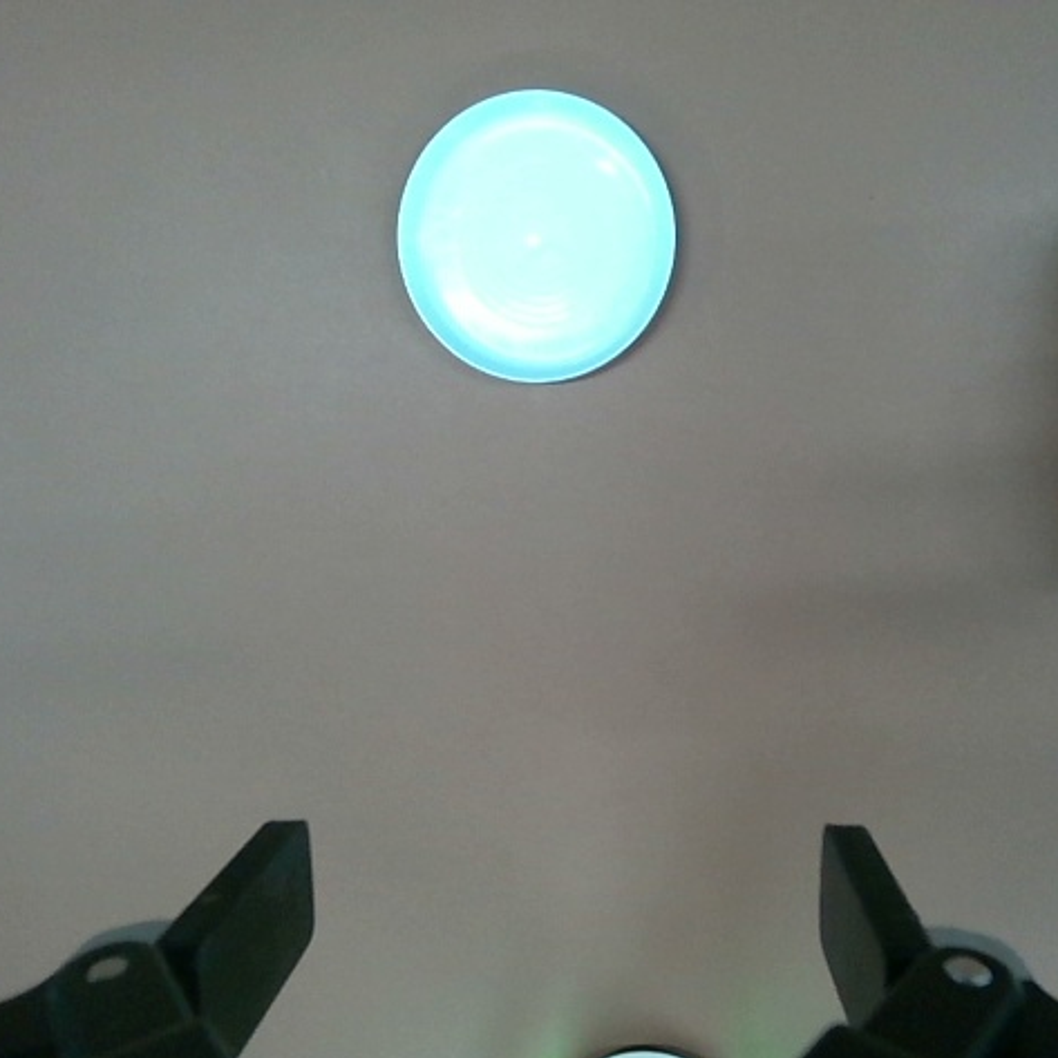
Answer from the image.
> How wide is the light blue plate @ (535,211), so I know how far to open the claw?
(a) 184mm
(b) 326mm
(a)
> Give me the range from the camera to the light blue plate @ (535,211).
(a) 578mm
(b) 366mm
(a)
